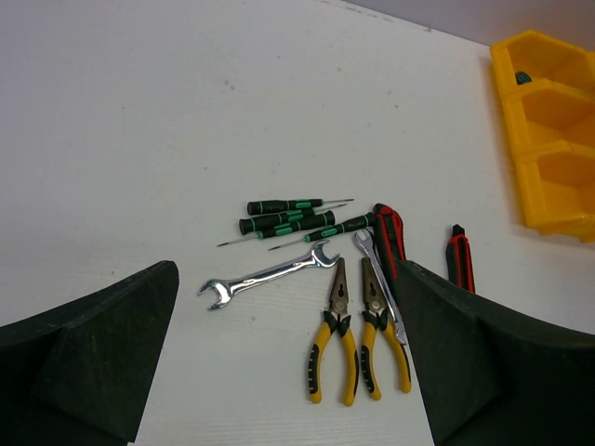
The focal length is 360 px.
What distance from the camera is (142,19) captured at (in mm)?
491

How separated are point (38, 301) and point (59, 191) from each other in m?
0.12

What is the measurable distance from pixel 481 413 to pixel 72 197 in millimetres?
422

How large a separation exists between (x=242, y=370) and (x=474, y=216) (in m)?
0.40

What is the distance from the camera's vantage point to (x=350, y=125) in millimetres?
531

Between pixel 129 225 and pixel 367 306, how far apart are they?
285 millimetres

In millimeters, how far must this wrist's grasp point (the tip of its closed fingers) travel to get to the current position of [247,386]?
268

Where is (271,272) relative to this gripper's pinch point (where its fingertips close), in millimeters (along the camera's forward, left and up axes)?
(267, 26, -35)

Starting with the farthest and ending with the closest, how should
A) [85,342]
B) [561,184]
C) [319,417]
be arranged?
1. [561,184]
2. [319,417]
3. [85,342]

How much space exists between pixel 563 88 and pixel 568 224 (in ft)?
0.79

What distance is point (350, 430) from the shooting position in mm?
384

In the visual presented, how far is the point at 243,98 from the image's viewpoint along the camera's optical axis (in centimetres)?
49.3

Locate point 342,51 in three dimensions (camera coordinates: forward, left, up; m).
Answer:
(0.581, -0.069, 0.284)

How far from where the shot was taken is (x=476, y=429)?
0.08 metres

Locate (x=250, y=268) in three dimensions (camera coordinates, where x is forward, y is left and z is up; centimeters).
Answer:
(41.3, 5.6, -4.6)

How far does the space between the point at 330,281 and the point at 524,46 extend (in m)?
0.58

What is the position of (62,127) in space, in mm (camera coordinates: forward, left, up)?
(407, 268, 114)

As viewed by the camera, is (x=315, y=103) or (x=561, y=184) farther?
(x=561, y=184)

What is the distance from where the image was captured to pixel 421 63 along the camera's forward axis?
62.8 centimetres

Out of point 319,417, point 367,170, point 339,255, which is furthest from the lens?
point 367,170

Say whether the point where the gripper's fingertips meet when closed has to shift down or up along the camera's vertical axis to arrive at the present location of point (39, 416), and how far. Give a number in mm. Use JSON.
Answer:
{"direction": "down", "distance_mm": 22}

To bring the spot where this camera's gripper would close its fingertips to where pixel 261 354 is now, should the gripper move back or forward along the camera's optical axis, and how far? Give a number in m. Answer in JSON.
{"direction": "forward", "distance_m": 0.235}

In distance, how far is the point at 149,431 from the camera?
33.2 centimetres

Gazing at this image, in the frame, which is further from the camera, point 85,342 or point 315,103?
point 315,103

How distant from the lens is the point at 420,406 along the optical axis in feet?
1.36

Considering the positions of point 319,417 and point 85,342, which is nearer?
point 85,342

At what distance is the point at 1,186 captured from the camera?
1.207 feet
